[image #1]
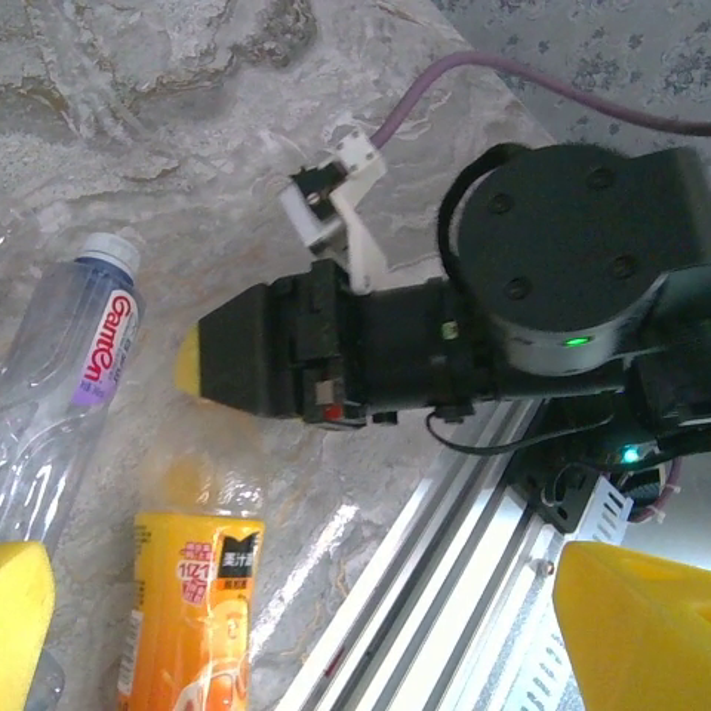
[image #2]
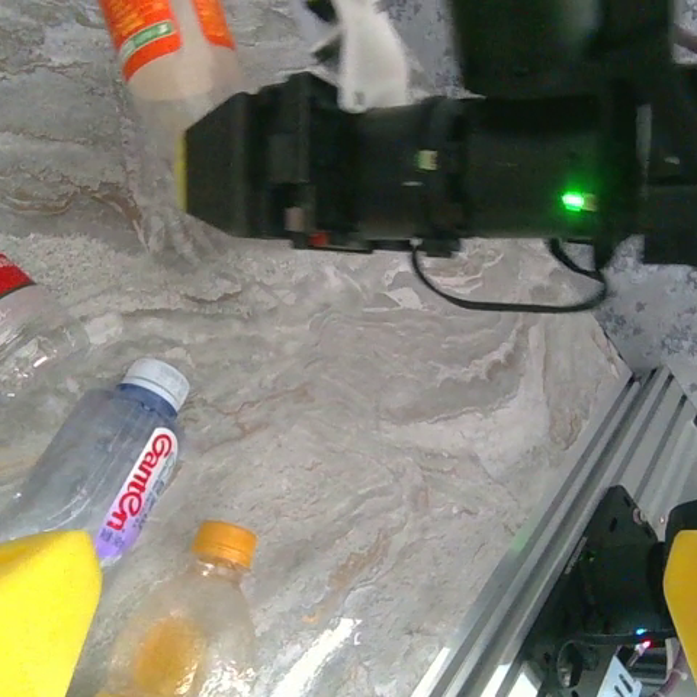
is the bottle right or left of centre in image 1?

left

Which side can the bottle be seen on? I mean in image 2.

left

